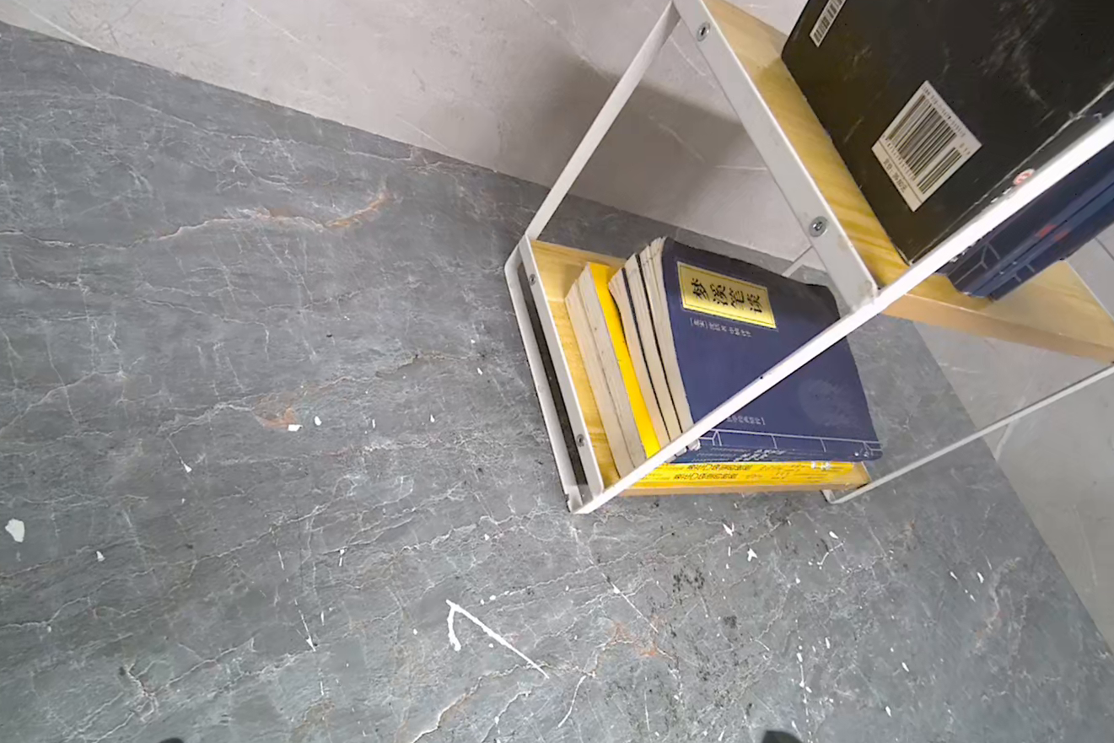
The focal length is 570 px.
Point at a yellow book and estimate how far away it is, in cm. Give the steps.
Pixel: (604, 272)
Endpoints: (600, 264), (656, 453)
Apparent size = sqrt((656 - 600)^2 + (453 - 264)^2) = 197 px
Actual size ≈ 13.3 cm
Depth = focal length * actual size / apparent size = 570 * 13.3 / 197 = 38.5 cm
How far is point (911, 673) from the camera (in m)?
0.448
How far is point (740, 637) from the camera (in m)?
0.387
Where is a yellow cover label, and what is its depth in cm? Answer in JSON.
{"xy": [710, 293], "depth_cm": 37.1}
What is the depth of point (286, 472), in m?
0.308
